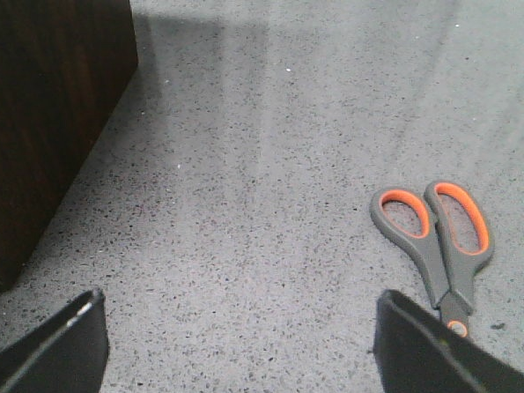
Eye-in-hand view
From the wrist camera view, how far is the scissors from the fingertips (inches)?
7.9

